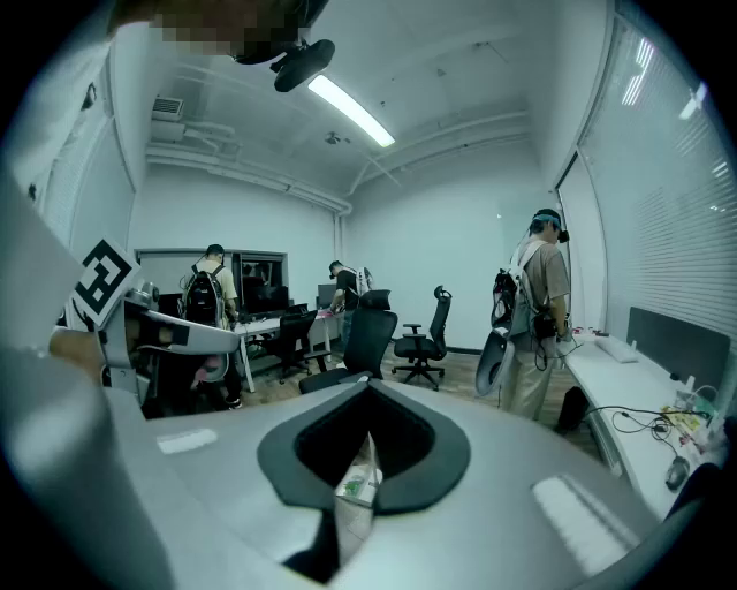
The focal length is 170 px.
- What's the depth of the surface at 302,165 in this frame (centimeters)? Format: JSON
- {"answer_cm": 265.0}
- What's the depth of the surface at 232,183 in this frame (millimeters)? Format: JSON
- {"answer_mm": 1908}
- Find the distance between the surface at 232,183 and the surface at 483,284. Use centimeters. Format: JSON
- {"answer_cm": 397.9}
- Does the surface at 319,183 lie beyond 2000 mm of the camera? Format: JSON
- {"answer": true}
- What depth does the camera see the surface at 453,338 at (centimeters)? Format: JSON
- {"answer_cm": 264.3}
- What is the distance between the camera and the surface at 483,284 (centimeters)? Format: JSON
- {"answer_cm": 230.0}
